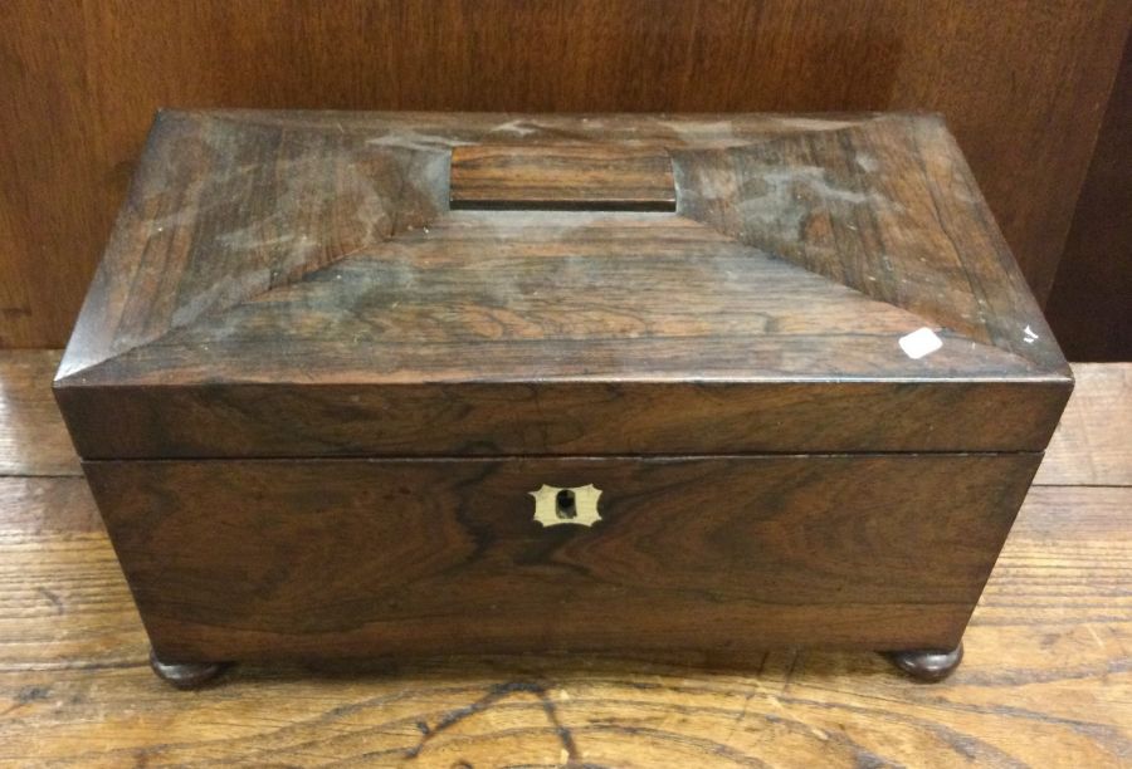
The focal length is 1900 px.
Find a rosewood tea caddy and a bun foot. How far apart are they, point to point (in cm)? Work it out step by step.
Rosewood tea caddy: pixel (560, 390), depth ≈ 56.3 cm
Bun foot: pixel (927, 662), depth ≈ 65.2 cm
Gap across the image ≈ 15.7 cm
Depth gap = 65.2 - 56.3 = 8.9 cm
Distance = √(gap across the image² + depth gap²) = √(15.7² + 8.9²) = 18.0 cm
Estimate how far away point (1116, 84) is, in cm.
72.0
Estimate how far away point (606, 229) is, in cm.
61.3
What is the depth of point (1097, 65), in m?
0.711
